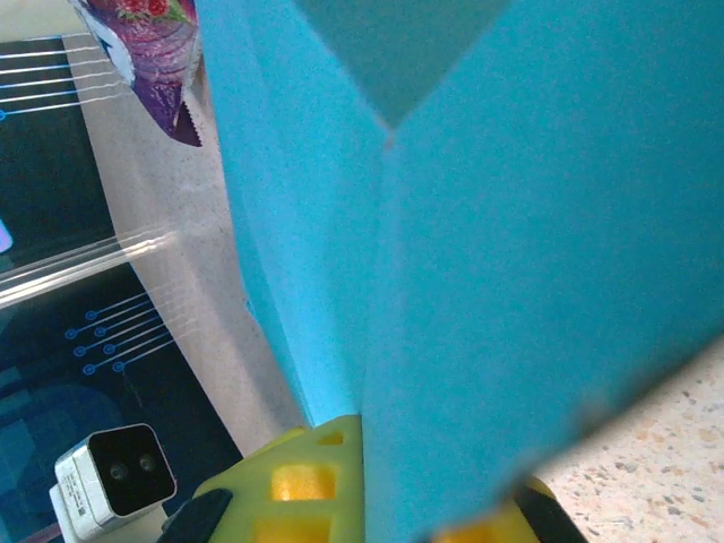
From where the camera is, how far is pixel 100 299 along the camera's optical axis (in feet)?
2.599

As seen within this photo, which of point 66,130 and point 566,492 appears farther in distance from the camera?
point 66,130

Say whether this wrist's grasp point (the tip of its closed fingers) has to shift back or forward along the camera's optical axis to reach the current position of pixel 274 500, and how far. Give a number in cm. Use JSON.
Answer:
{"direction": "back", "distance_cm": 3.2}

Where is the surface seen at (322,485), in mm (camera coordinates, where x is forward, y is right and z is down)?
(72, -7, 34)

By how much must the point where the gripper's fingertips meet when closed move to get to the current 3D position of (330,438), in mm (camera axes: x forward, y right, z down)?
(-12, -7, -5)

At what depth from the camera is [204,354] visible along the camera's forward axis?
57.4 cm

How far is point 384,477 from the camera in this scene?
0.065 metres

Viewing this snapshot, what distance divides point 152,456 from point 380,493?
22.0 cm

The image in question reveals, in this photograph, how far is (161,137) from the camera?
344 millimetres

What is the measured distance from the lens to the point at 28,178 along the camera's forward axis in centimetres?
62.5

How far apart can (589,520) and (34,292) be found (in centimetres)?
88.1

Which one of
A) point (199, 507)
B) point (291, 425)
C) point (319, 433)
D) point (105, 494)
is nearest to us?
point (199, 507)

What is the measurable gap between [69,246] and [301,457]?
0.868 metres

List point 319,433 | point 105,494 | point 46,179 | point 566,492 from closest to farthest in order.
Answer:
1. point 319,433
2. point 566,492
3. point 105,494
4. point 46,179

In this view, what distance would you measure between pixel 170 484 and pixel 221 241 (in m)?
0.168

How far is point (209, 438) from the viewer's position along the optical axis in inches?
28.84

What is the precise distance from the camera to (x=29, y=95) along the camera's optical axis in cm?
53.8

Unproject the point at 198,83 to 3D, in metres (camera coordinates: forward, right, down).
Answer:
(0.248, -0.093, -0.109)

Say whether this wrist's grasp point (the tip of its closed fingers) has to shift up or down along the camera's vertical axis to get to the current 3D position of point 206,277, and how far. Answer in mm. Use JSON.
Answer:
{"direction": "up", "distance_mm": 33}

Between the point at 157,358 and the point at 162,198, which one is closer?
the point at 162,198

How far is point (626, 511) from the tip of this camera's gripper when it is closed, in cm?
9.7

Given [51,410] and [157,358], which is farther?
[157,358]

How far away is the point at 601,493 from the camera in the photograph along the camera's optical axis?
13.9 cm

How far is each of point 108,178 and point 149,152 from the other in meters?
0.275

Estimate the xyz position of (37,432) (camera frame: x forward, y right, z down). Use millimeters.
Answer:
(661, -492, 236)

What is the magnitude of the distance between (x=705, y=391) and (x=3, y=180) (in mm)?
783

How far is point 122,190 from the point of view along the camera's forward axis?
1.848ft
